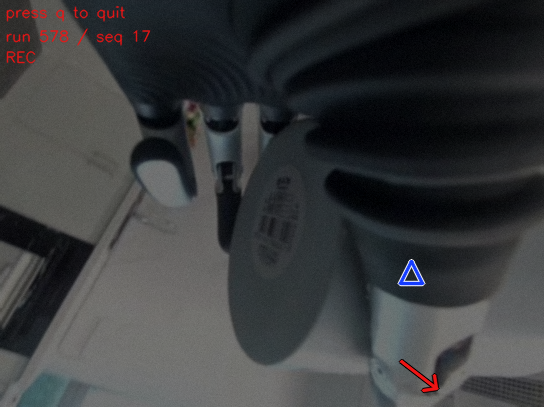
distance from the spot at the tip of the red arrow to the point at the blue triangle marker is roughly 39 mm
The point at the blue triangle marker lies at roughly 61 mm from the camera.
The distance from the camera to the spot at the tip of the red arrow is 73 mm.
